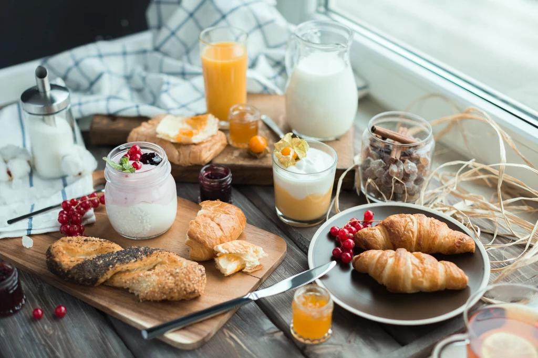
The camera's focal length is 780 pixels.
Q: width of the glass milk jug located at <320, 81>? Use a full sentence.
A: Measured across, the glass milk jug located at <320, 81> comes to 9.3 centimeters.
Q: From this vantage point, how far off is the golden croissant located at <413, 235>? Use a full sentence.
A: The distance from the camera to the golden croissant located at <413, 235> comes out to 89.6 centimeters.
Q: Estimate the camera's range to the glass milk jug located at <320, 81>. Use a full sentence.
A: The distance between the lens and the glass milk jug located at <320, 81> is 106.4 centimeters.
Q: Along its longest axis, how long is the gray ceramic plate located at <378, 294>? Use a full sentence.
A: The real-world length of the gray ceramic plate located at <378, 294> comes to approximately 19.6 centimeters.
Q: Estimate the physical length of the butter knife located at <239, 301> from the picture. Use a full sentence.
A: The estimated length of the butter knife located at <239, 301> is 22.2 centimeters.
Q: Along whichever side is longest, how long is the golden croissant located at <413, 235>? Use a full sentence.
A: At its longest, the golden croissant located at <413, 235> measures roughly 13.6 centimeters.
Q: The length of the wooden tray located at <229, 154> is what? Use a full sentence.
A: The object referred to as the wooden tray located at <229, 154> is roughly 37.2 centimeters long.
